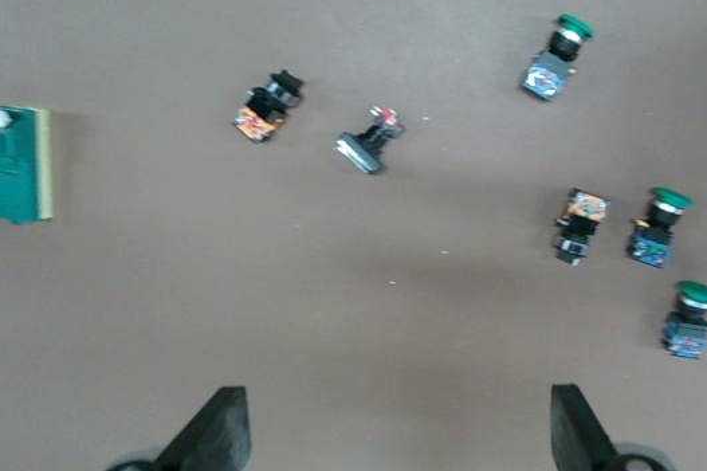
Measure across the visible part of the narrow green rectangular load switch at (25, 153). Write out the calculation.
True span: about 12.1 cm
Edge pixels: (25, 108), (25, 222)
Apparent span = 222 - 108 = 114 px
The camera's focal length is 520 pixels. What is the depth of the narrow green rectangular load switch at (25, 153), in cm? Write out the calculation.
Distance from the camera = focal length * true span / apparent span = 520 * 12.1 / 114 = 55.2 cm
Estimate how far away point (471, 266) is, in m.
0.573
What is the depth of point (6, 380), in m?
0.626
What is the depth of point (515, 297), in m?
0.579
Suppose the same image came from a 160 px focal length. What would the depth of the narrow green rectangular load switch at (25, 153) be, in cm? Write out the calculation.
Distance from the camera = focal length * true span / apparent span = 160 * 12.1 / 114 = 17.0 cm
